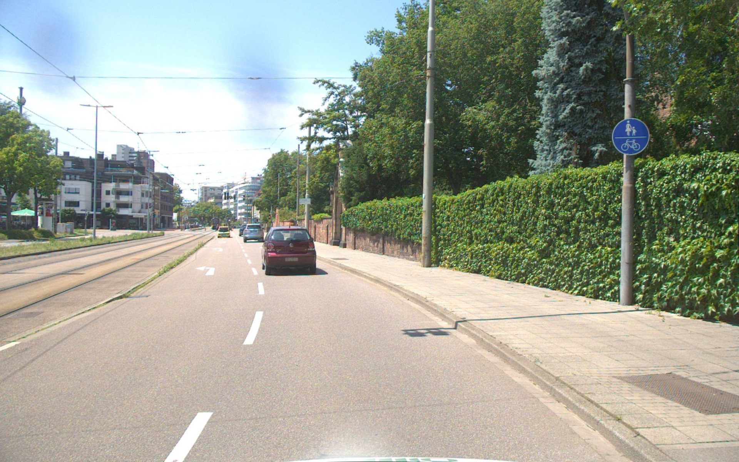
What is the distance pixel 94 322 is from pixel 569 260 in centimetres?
907

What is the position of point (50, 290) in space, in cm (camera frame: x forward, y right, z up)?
(1511, -791, -147)

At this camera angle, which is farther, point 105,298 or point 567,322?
point 105,298

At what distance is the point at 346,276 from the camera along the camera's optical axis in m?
19.1

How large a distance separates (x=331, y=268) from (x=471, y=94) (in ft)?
57.9

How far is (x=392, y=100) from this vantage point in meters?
34.3

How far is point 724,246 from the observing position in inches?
351

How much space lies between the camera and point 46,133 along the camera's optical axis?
5703cm

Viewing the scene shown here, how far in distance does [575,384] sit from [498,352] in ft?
5.81

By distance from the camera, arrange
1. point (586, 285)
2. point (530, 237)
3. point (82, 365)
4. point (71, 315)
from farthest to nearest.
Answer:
point (530, 237), point (586, 285), point (71, 315), point (82, 365)

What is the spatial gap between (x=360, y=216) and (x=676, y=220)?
928 inches

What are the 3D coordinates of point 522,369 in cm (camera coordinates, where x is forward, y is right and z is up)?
(657, 155, -144)

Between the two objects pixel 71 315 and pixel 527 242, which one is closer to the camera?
pixel 71 315

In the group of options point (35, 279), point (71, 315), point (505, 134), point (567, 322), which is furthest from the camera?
point (505, 134)

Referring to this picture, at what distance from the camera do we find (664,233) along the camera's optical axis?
10.1m

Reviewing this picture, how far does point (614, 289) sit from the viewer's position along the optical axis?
37.3 ft

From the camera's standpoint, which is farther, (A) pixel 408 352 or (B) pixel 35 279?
(B) pixel 35 279

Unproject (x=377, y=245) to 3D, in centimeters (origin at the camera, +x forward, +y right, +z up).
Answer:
(3085, 8, -85)

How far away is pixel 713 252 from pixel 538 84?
8.91 m

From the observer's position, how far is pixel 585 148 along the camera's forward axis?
15833 millimetres

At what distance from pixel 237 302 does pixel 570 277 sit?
22.6 ft

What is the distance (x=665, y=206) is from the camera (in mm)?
10013

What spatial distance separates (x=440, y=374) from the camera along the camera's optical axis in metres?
6.42
